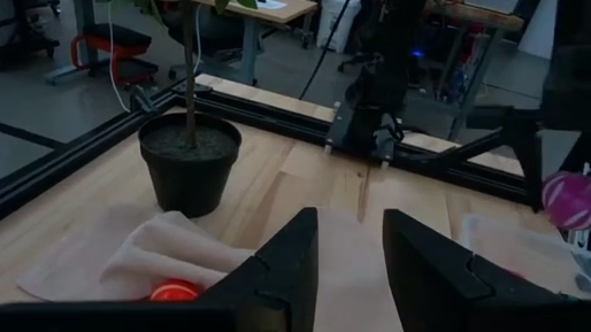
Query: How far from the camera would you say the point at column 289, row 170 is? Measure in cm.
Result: It's roughly 61.4 cm from the lens.
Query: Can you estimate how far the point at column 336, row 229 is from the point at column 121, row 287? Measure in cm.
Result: Somewhere around 26.4 cm.
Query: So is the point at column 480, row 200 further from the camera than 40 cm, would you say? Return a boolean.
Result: True
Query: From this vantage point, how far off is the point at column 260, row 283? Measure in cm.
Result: 6.4 cm.
